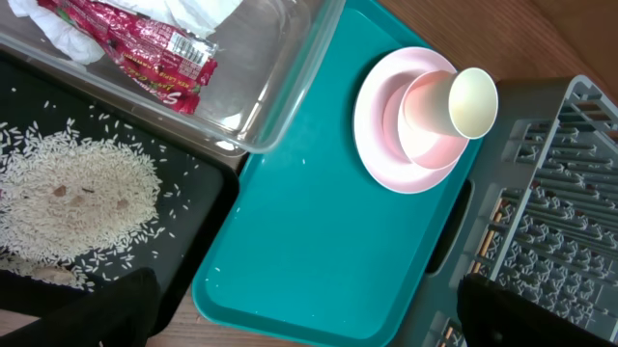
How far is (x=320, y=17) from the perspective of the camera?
0.339 m

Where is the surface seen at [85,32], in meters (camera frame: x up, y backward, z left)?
(0.115, -0.250, 0.181)

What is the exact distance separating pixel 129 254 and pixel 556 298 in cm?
69.4

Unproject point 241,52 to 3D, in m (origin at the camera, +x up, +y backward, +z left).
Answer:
(0.127, -0.326, 0.071)

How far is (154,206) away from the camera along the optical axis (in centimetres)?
31.9

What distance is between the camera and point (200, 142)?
0.326 meters

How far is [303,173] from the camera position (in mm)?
376

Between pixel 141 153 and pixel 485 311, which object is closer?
pixel 485 311

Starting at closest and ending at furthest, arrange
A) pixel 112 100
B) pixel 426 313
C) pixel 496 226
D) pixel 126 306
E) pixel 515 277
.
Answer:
pixel 126 306 < pixel 112 100 < pixel 496 226 < pixel 426 313 < pixel 515 277

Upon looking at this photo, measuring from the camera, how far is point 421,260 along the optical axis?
1.508 feet

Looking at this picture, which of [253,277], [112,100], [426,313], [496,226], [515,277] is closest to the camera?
[112,100]

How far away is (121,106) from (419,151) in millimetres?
343

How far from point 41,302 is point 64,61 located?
221mm

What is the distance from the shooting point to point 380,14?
375 millimetres

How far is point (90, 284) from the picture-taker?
308 mm

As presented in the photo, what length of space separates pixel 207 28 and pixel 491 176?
405mm

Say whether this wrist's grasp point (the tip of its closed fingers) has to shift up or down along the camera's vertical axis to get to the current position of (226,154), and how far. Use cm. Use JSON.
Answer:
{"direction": "up", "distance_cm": 5.5}

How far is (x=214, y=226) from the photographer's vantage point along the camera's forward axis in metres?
0.339

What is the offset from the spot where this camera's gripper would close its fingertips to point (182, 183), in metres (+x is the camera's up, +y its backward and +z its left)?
(0.024, -0.231, 0.132)

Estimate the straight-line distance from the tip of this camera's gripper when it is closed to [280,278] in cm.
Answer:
30.7

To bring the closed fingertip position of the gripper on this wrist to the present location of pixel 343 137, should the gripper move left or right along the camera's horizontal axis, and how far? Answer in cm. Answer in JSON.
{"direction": "right", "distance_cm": 4.2}

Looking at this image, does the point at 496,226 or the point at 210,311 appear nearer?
the point at 210,311

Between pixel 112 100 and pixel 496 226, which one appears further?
pixel 496 226

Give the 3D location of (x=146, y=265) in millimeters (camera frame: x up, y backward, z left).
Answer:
(-95, -325, 171)

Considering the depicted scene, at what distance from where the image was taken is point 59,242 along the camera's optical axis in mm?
290

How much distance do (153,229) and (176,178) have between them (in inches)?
2.27

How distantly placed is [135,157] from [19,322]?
7.11 inches
